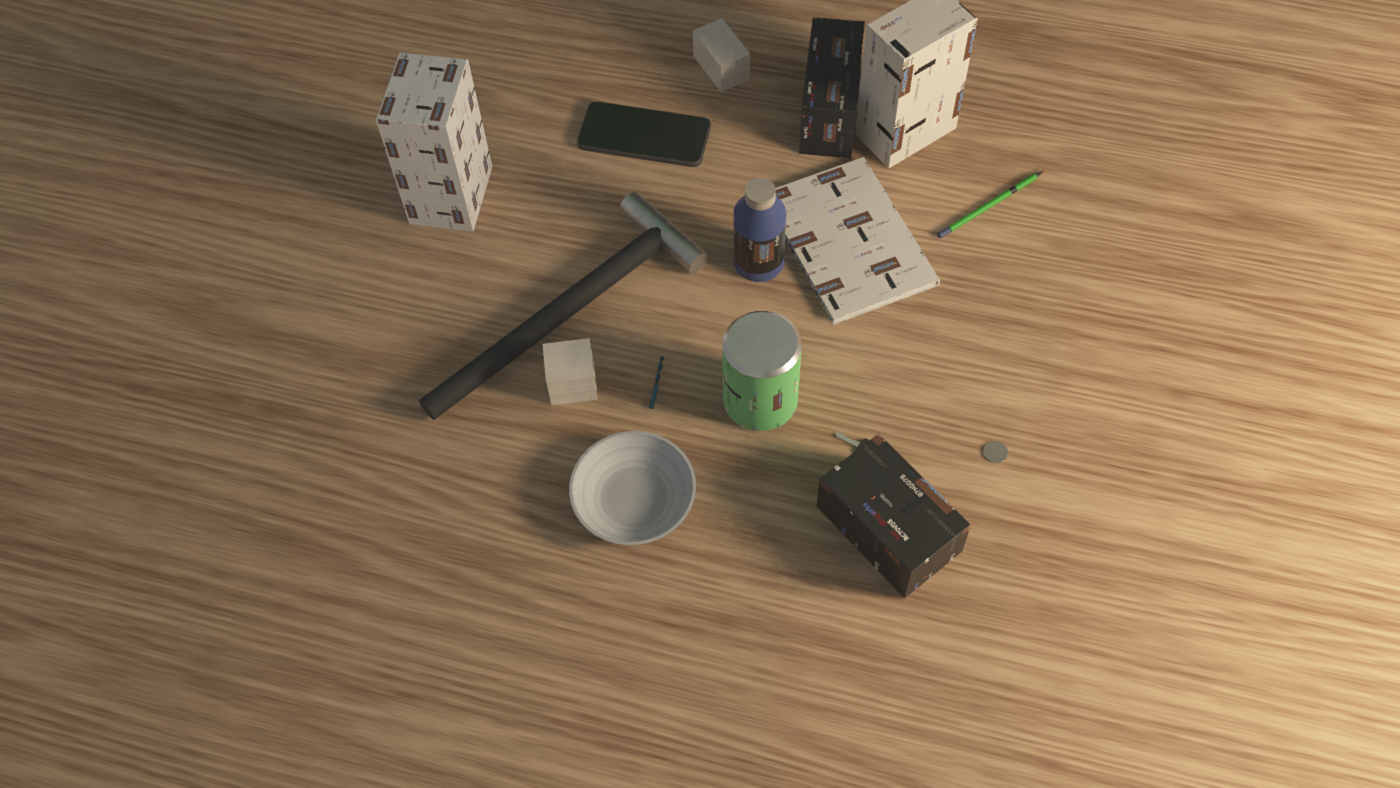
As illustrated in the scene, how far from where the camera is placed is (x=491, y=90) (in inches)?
65.45

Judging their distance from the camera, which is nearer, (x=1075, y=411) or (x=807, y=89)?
(x=1075, y=411)

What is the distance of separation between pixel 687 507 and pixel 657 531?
1.42 inches

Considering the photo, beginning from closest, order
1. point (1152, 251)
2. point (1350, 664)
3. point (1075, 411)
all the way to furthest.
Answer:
point (1350, 664) < point (1075, 411) < point (1152, 251)

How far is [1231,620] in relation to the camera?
52.10 inches

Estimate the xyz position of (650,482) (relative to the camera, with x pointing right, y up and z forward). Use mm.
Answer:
(-48, -85, 1402)

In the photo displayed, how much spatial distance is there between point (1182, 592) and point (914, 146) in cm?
55.9

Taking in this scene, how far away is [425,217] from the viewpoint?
5.095 ft

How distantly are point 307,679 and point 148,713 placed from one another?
142 millimetres

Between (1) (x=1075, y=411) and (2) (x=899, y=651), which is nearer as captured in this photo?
(2) (x=899, y=651)

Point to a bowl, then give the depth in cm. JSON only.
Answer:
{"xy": [632, 487], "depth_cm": 140.0}

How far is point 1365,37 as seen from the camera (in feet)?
5.491

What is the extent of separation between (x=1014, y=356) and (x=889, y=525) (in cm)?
26.6

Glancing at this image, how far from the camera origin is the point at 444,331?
149.9cm

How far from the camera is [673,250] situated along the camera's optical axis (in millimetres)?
1519

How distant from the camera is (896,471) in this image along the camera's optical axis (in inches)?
52.71

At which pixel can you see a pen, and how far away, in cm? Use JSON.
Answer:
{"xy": [988, 205], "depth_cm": 155.7}

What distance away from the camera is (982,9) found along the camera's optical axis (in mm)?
1709

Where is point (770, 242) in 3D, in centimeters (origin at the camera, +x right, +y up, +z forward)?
(7.1, 15.2, 146.4)
